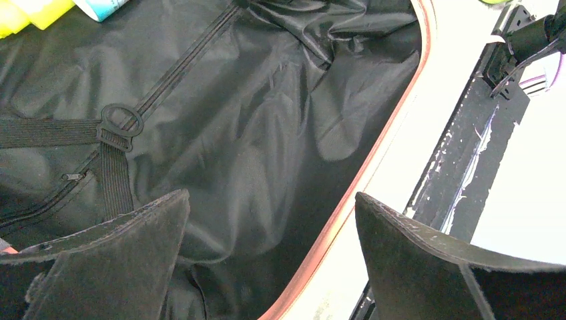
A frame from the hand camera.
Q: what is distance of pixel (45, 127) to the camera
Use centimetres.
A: Pixel (45, 127) sits about 24.8 centimetres away.
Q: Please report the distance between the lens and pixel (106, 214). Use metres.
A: 0.256 metres or so.
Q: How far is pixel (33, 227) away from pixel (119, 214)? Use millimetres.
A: ~59 millimetres
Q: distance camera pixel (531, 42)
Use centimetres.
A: Depth: 47.4 centimetres.
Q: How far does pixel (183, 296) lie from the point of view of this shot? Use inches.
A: About 8.9 inches.
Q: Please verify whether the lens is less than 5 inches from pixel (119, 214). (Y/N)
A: N.
